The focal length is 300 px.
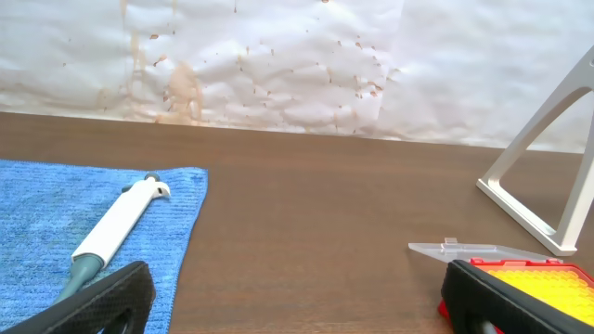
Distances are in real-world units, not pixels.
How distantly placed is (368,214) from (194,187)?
242mm

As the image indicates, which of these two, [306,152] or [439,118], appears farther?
[439,118]

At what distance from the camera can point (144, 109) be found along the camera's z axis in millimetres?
581

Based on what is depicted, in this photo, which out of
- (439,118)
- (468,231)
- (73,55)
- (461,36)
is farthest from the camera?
(439,118)

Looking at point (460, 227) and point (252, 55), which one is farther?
point (252, 55)

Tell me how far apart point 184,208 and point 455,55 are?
576 millimetres

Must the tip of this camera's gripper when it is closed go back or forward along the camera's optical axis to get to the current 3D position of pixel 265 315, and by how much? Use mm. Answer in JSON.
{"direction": "forward", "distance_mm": 171}

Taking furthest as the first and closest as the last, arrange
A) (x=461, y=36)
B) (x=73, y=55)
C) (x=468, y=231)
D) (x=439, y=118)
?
1. (x=439, y=118)
2. (x=461, y=36)
3. (x=73, y=55)
4. (x=468, y=231)

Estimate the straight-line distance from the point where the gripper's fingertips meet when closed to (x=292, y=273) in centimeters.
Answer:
22.7

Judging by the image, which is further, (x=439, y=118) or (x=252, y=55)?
(x=439, y=118)

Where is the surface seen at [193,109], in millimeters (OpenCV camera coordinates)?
(-191, -115, 591)

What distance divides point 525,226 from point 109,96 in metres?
0.72

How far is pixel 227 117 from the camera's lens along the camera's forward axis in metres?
0.60

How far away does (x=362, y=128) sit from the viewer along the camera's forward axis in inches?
25.19

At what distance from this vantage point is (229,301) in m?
0.27

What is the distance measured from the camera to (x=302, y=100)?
1.976 feet

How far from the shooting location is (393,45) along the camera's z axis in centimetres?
57.0

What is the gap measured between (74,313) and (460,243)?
41.7cm

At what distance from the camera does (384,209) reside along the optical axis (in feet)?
1.41

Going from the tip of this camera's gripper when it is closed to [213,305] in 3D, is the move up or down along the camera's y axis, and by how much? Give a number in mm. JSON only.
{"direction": "down", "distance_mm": 87}

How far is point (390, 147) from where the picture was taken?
618mm

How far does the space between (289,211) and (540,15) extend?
0.62 m

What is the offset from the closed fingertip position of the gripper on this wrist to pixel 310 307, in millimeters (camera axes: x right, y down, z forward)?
(18, 94, 184)

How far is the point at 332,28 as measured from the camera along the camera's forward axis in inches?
21.46

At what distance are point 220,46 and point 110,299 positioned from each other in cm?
53.5

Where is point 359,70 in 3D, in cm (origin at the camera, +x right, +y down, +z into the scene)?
(13.3, -19.1, 58.3)

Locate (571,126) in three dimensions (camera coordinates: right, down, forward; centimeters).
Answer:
(65.1, -9.7, 69.3)
